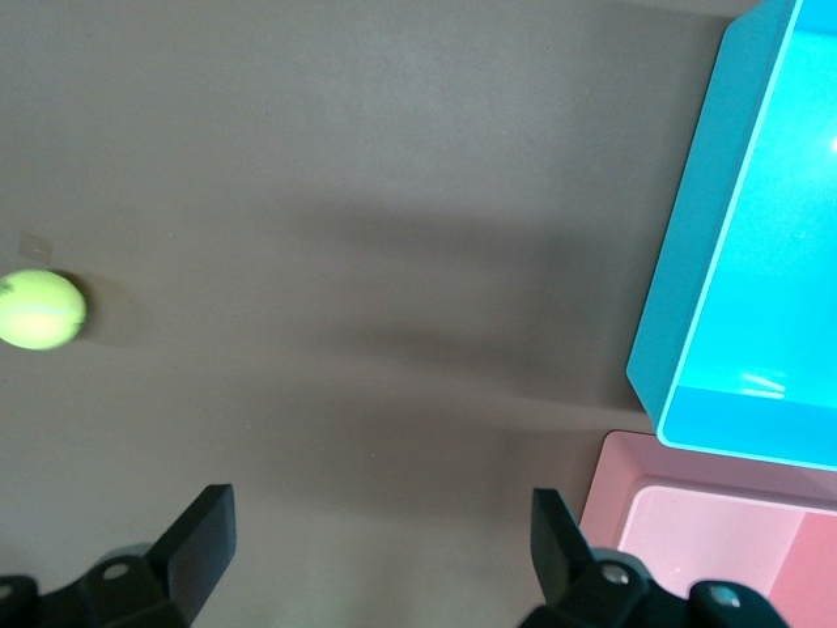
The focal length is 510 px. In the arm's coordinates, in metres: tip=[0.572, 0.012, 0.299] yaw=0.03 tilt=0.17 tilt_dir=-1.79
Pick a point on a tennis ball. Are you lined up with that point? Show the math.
Tennis ball: pixel (42, 309)
Spot straight below the gripper: (420, 288)
Offset right in the picture ≈ -0.318 m
Offset up in the picture ≈ -0.005 m
Picture right, in the arm's axes = (cos(yaw), sin(yaw)) = (cos(0.03), sin(0.03)) = (1.000, 0.030)
Picture up, in the arm's axes = (-sin(yaw), cos(yaw)) = (-0.030, 1.000)
Move = offset right * picture right + offset up * picture up = -0.318 * (1.000, 0.030) + (-0.005) * (-0.030, 1.000) = (-0.318, -0.015) m
Goal = tip + move = (0.572, 0.012) + (-0.318, -0.015) = (0.254, -0.003) m
Length of the move = sqrt((-0.318)^2 + (-0.015)^2) = 0.318 m
Lined up (within 0.02 m)? 0.318 >= 0.02, so no
